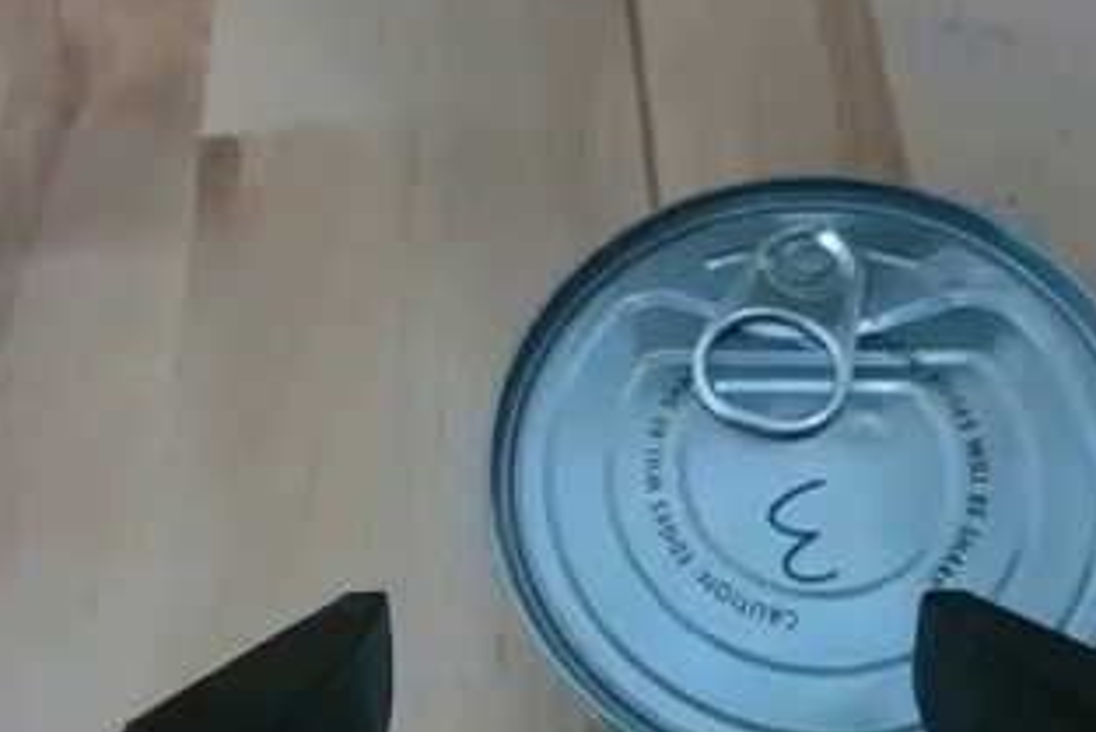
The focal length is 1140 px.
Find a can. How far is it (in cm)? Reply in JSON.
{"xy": [831, 425], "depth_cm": 15.2}
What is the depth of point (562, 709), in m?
0.167
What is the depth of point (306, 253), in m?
0.208
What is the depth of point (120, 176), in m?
0.221
